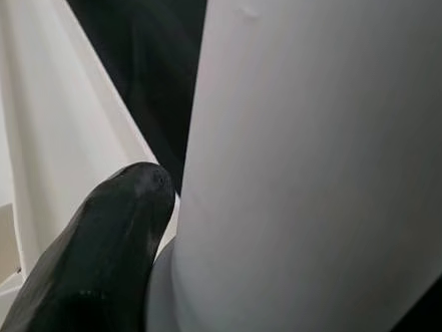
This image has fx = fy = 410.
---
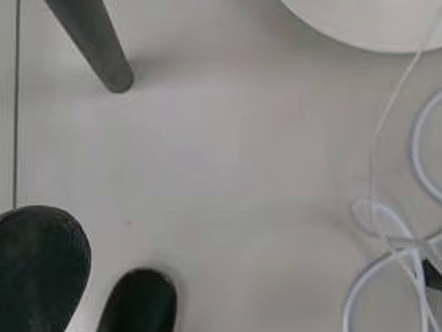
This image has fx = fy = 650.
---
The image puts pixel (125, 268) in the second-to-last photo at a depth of 6 cm.
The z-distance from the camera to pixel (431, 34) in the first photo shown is 4 cm.
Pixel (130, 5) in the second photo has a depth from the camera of 66 cm.
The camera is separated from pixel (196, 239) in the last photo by 65 cm.
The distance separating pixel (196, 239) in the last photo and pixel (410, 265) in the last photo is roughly 22 cm.
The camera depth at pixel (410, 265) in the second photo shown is 65 cm.
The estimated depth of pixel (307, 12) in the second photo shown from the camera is 63 cm.
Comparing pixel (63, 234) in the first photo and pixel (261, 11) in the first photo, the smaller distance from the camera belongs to pixel (261, 11) in the first photo.
